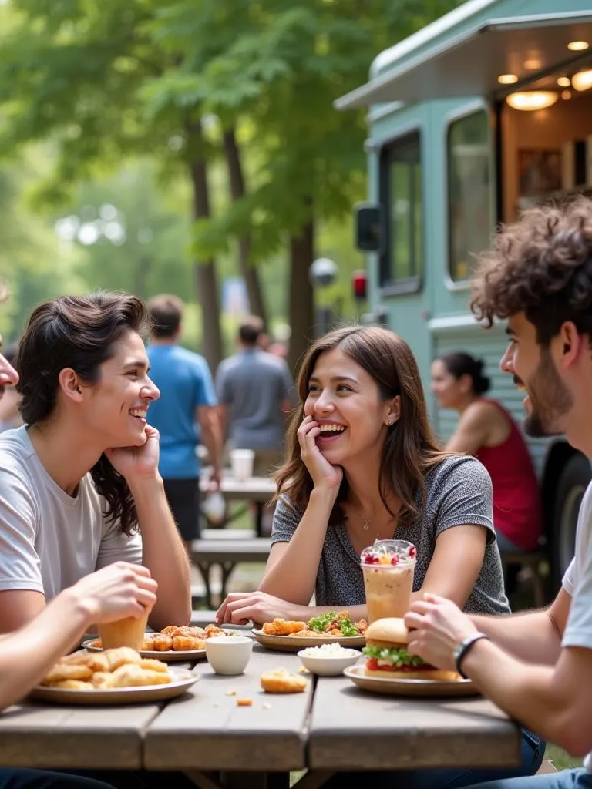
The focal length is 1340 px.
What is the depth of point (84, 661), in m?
2.746
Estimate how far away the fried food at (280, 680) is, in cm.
269.1
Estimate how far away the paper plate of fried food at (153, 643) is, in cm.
311.3
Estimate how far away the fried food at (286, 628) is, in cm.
326.2
